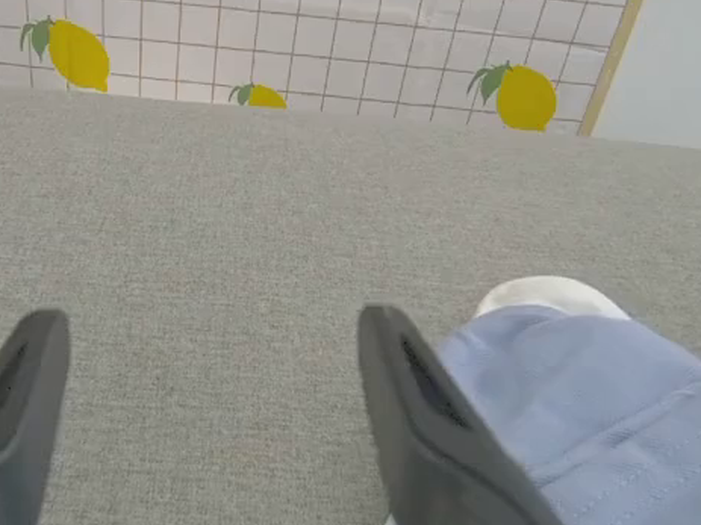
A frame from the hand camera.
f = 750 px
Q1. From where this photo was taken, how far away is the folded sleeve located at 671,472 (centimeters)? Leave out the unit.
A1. 21

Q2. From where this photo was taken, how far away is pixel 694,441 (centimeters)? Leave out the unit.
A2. 22

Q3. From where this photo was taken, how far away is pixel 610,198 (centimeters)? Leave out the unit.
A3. 43

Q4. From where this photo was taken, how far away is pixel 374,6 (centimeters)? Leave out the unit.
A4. 95

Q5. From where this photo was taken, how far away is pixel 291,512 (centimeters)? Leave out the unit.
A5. 22

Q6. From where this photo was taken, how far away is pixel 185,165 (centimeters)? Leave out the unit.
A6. 39

